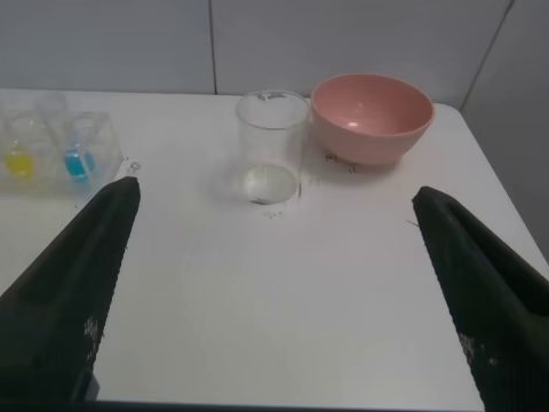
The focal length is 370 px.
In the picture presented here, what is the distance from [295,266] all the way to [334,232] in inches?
2.51

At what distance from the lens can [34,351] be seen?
62 mm

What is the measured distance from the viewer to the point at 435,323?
346mm

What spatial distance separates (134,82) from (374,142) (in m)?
0.407

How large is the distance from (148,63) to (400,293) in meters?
0.493

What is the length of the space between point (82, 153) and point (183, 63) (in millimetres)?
252

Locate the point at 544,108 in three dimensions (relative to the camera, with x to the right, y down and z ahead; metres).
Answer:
(0.429, -0.156, 0.622)

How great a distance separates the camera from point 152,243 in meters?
0.391

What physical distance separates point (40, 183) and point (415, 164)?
19.04 inches

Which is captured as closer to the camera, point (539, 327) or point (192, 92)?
point (539, 327)

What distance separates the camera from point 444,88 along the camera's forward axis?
23.65 inches

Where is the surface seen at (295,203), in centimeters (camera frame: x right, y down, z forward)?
(2.4, -0.3, 44.3)

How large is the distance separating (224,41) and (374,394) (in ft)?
1.612

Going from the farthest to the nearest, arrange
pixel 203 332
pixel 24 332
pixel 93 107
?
pixel 93 107, pixel 203 332, pixel 24 332

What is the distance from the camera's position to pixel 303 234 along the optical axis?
411 millimetres

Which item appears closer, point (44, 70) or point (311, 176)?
point (311, 176)

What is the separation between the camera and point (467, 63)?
1.878 ft

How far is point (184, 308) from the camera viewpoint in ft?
1.115

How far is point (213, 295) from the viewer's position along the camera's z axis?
350 millimetres

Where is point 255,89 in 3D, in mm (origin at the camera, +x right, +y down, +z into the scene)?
(-32, -189, 605)

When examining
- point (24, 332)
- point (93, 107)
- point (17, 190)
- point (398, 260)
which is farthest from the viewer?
point (93, 107)

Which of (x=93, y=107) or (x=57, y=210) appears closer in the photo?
(x=57, y=210)

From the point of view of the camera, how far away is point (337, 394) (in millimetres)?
296
